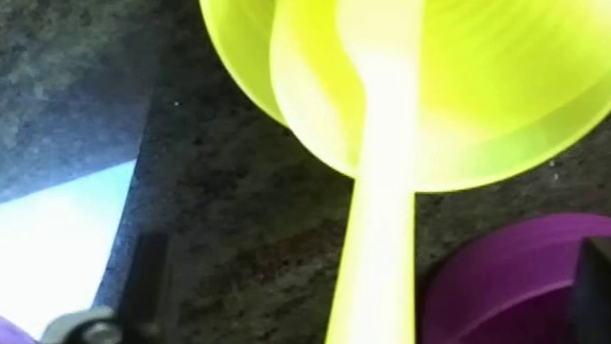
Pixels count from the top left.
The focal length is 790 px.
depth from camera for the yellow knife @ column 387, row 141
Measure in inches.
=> Roughly 7.0 in.
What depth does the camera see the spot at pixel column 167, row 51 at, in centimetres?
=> Roughly 25.6 cm.
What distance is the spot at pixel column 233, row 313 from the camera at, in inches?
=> Roughly 13.8 in.
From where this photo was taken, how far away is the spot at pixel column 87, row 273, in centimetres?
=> Roughly 32.1 cm.
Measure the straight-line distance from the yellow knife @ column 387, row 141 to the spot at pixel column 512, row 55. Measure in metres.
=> Roughly 0.050 m.
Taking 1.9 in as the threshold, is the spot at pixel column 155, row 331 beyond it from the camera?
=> Yes.
